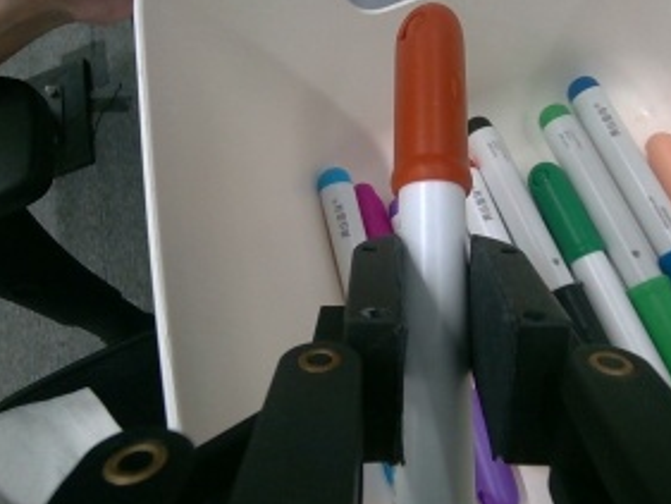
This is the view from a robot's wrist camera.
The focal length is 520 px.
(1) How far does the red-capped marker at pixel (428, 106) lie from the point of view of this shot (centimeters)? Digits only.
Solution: 11
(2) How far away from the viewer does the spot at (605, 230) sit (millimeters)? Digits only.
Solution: 199
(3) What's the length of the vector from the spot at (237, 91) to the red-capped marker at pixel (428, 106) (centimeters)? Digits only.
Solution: 8
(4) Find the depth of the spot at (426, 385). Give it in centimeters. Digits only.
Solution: 9
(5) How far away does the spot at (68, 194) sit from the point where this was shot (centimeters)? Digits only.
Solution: 122
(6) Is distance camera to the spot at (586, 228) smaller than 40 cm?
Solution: Yes.
